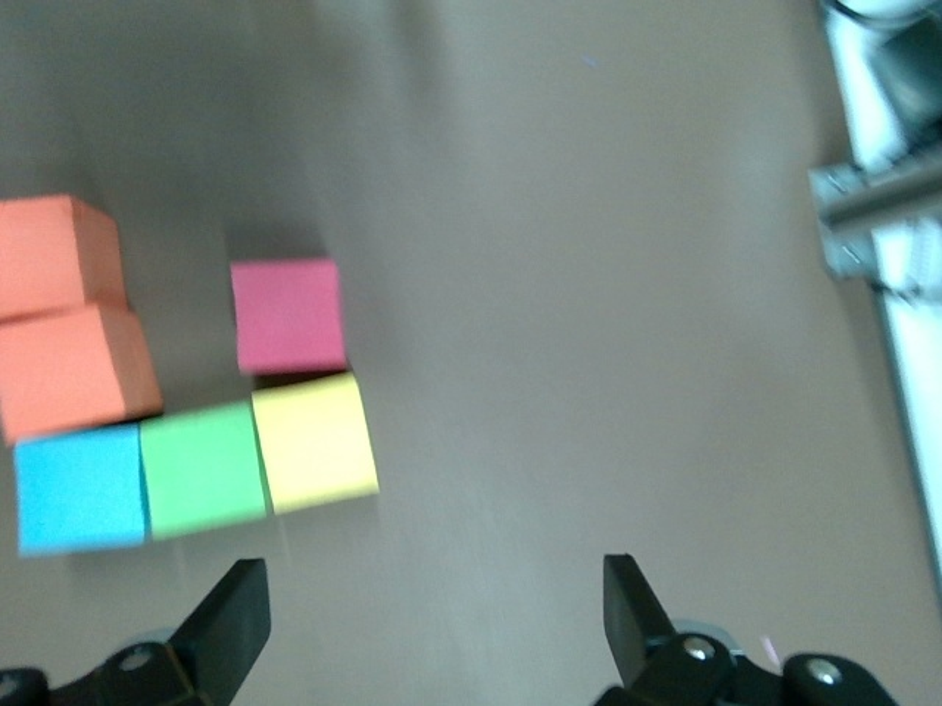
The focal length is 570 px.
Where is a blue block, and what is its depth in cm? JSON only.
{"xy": [83, 486], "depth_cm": 30.0}
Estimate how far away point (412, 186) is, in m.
0.395
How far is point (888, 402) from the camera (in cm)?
46.0
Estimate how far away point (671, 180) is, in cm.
42.9
